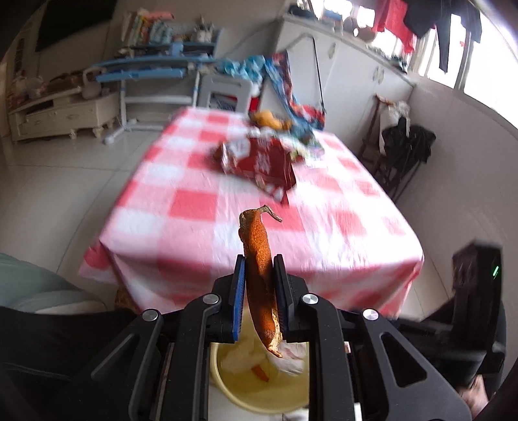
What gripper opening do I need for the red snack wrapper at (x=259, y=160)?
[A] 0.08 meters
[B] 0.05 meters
A
